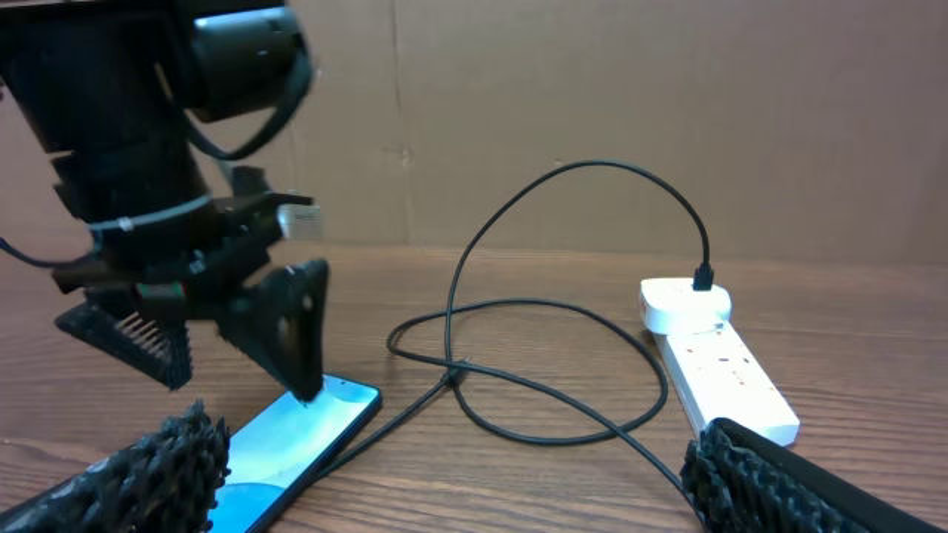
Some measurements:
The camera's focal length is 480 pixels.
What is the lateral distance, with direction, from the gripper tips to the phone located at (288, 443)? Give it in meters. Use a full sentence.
The side offset from the fingertips to the phone located at (288, 443) works out to 0.123 meters to the left.

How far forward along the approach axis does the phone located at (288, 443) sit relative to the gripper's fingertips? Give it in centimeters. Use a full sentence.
The forward distance from the fingertips along the gripper's axis to the phone located at (288, 443) is 17.0 centimeters.

